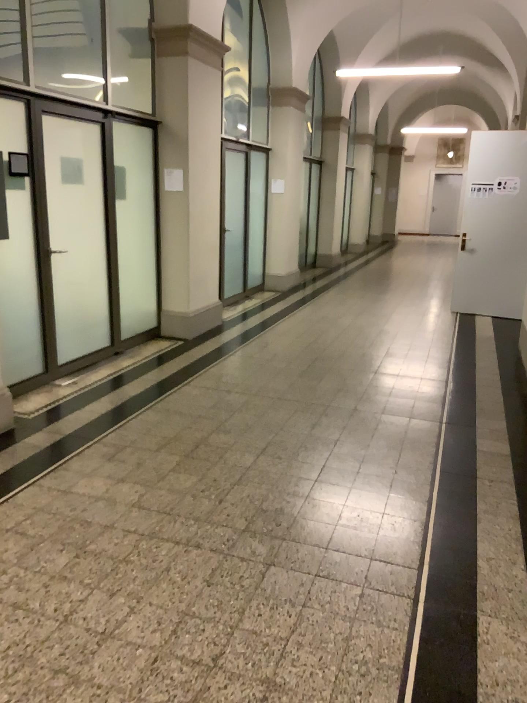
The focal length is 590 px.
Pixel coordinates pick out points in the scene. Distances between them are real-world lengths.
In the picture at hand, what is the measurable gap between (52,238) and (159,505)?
8.44ft

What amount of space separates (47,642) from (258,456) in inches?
67.3

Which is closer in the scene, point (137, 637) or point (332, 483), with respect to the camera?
point (137, 637)

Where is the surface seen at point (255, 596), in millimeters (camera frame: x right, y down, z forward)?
(-28, 992, 2314)

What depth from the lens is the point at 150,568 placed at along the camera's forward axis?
247cm

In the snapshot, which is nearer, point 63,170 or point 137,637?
point 137,637

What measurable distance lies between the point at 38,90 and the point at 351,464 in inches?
136

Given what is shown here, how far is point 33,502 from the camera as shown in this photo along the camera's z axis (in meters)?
2.93

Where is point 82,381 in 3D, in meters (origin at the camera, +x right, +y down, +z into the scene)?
(-1.42, 0.30, 4.62)

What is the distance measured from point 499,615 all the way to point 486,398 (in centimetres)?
257

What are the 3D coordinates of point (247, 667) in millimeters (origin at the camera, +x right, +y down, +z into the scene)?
(-51, 1078, 1960)

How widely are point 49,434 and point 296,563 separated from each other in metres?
1.96

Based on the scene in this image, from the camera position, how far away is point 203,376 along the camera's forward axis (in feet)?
16.1

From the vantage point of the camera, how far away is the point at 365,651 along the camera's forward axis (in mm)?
2057

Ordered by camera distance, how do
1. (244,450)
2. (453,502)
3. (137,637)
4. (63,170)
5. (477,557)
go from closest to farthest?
(137,637) < (477,557) < (453,502) < (244,450) < (63,170)

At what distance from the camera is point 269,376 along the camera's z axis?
4.97 metres

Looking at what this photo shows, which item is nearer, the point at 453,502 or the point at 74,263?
the point at 453,502

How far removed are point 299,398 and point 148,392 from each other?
3.80ft

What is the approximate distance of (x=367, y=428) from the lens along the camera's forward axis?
3994mm

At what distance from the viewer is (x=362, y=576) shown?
246 centimetres

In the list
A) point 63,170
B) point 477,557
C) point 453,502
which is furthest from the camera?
point 63,170

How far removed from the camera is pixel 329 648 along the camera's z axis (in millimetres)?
2059

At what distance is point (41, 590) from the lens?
91.0 inches
